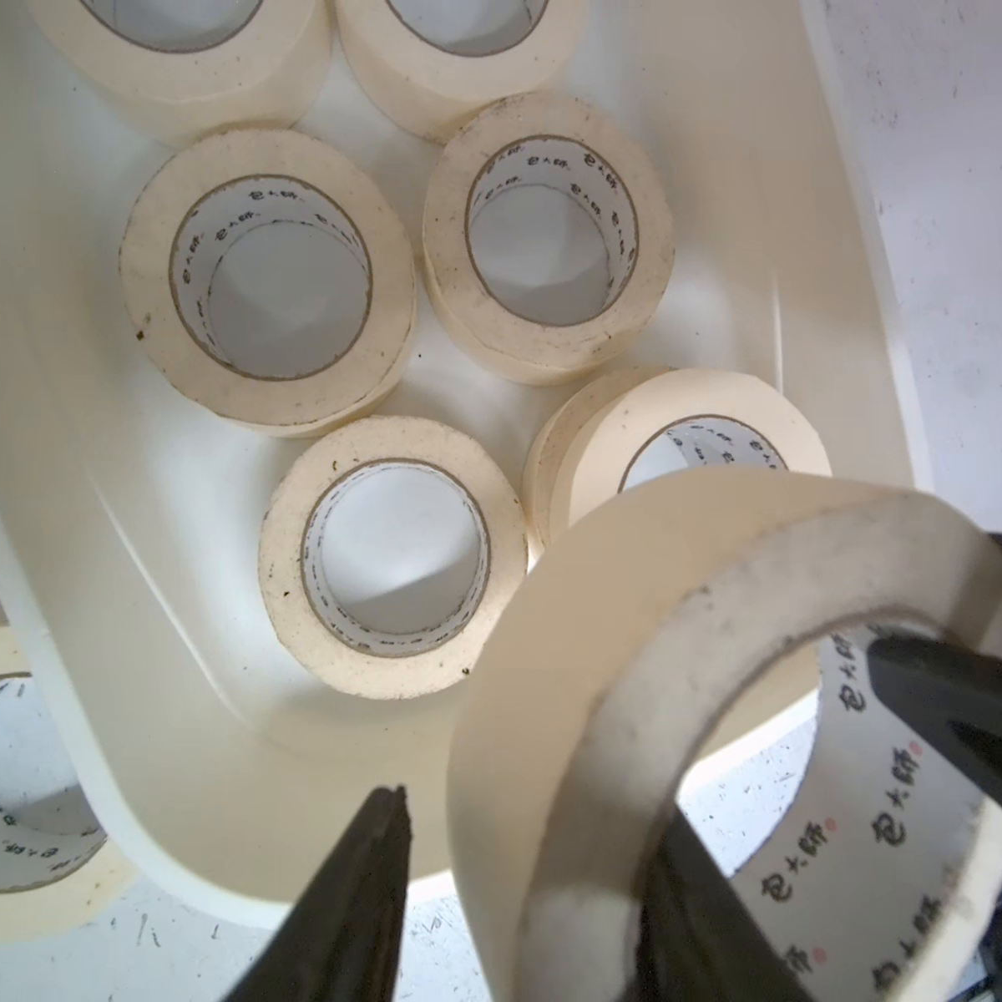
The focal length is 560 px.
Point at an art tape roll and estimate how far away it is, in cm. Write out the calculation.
Pixel: (547, 140)
Edges: (453, 338), (633, 141)
Size in pixels = sqrt((633 - 453)^2 + (338 - 141)^2) = 267 px
Real size: about 12.0 cm
Depth = focal length * real size / size in pixels = 560 * 12.0 / 267 = 25.2 cm
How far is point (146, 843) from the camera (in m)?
0.176
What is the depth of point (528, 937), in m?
0.071
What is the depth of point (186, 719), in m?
0.219
